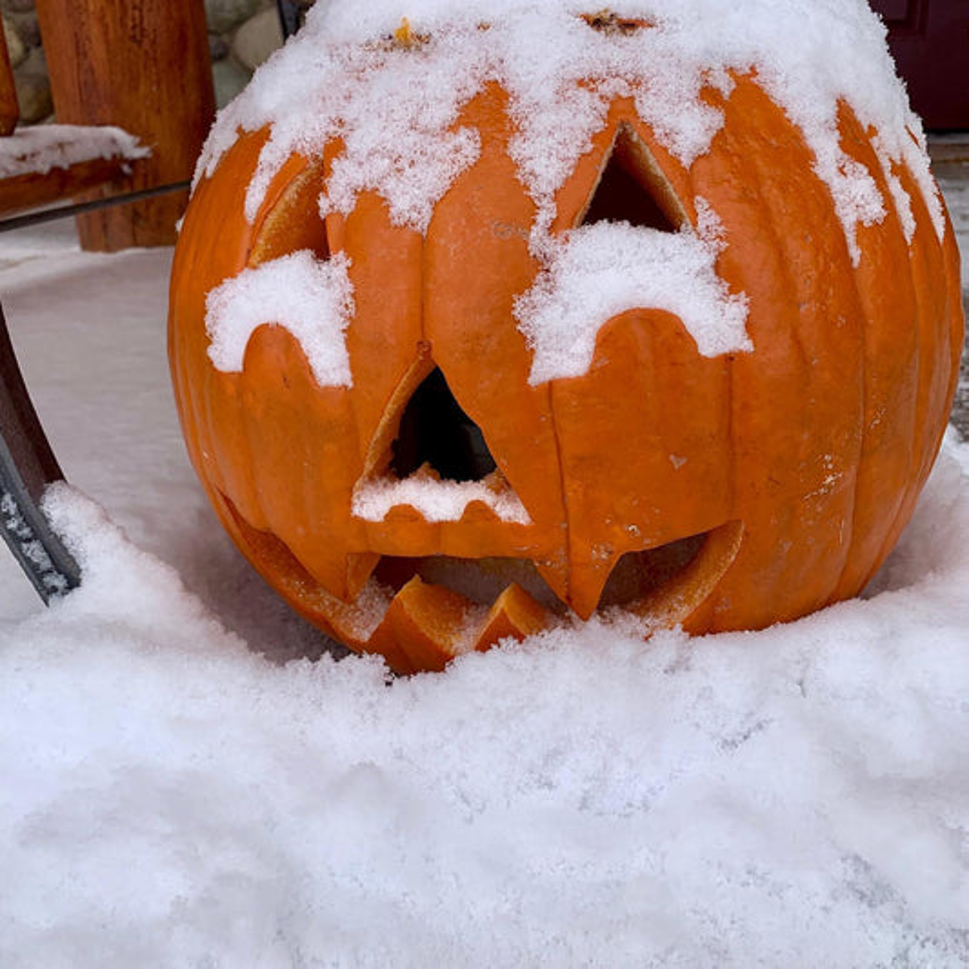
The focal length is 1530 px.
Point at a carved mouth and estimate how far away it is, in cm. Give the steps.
Pixel: (486, 593)
Edge pixels: (289, 600), (722, 575)
Span in the image = sqrt((722 - 289)^2 + (600 - 575)^2) = 434 px
True span ≈ 19.8 cm
Distance = focal length * true span / span in the image = 1530 * 19.8 / 434 = 69.8 cm
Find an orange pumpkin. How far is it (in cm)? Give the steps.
Pixel: (600, 439)
Edge pixels: (186, 422), (955, 362)
Span in the image = sqrt((955 - 186)^2 + (422 - 362)^2) = 771 px
True span ≈ 32.6 cm
Distance = focal length * true span / span in the image = 1530 * 32.6 / 771 = 64.7 cm
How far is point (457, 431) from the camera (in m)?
0.75
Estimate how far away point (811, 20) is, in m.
0.67
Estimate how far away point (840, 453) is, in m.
0.65
